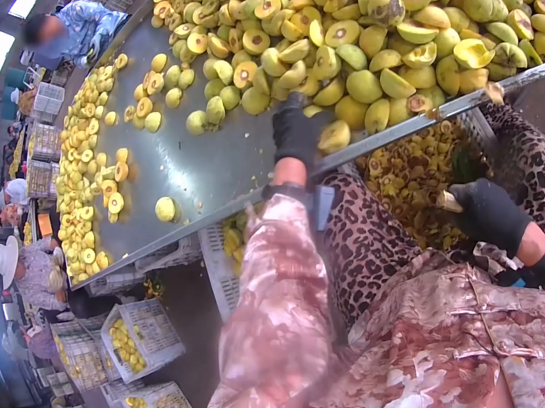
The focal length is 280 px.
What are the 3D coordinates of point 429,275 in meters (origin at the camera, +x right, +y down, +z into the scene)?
(0.192, 0.095, 0.303)

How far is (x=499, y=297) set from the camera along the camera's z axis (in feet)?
0.64

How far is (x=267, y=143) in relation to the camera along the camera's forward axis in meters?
0.56

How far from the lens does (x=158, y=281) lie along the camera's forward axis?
1331 mm

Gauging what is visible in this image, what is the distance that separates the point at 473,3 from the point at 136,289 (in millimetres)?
1771

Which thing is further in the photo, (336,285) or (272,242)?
(336,285)

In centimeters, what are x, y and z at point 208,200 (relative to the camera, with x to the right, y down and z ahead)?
(-15.3, -0.7, 65.5)

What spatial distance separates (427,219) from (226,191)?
18.93 inches

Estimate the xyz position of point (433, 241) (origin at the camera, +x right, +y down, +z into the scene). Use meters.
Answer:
(0.380, 0.097, 0.586)

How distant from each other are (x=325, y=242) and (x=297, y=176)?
15.0cm

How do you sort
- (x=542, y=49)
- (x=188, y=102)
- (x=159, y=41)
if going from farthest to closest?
(x=159, y=41), (x=188, y=102), (x=542, y=49)

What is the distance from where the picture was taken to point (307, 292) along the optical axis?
35.0cm

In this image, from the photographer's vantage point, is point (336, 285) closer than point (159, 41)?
Yes

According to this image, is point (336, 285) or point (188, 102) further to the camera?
point (188, 102)

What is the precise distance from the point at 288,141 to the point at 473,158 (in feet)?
1.60

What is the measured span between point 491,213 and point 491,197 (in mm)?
22

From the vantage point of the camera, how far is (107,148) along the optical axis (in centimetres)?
98.8

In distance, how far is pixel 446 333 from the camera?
0.614 feet

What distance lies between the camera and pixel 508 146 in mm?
358

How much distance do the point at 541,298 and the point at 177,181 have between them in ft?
2.53

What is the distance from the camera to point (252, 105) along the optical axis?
0.57m

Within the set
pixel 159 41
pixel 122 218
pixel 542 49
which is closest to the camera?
pixel 542 49

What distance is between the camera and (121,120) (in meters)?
0.93
